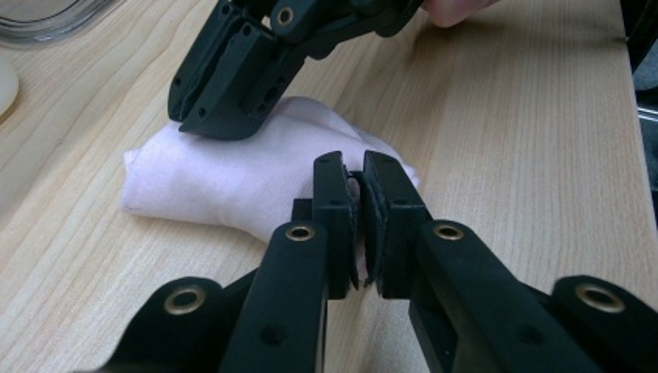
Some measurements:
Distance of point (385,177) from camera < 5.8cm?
No
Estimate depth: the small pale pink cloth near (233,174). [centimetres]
10.3cm
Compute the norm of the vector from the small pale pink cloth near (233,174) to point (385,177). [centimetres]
4.7cm
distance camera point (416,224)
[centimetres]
7.3cm
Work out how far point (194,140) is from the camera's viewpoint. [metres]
0.113m
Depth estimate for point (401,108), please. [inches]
6.0in
